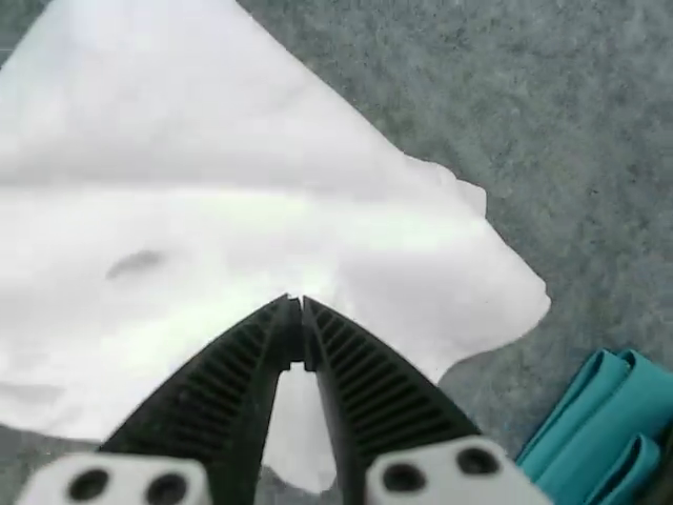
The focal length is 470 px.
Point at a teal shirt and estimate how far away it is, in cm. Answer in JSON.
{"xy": [605, 422], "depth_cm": 19.6}
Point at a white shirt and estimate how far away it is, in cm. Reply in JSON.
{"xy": [201, 201], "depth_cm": 16.8}
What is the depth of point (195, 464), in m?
0.07
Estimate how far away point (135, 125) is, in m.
0.16
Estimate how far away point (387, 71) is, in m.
0.17
